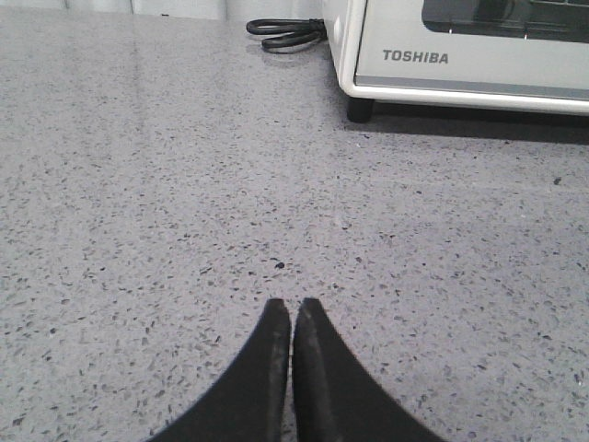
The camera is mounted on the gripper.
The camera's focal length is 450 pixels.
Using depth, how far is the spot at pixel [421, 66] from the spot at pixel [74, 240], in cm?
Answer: It's about 23.2 cm.
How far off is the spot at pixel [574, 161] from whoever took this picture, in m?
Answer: 0.302 m from the camera.
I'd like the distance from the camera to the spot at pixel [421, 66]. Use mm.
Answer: The depth is 301 mm.
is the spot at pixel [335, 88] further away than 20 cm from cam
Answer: Yes.
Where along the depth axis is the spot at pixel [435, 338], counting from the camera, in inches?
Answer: 6.9 in.
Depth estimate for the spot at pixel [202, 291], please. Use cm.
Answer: 19.0 cm or so.
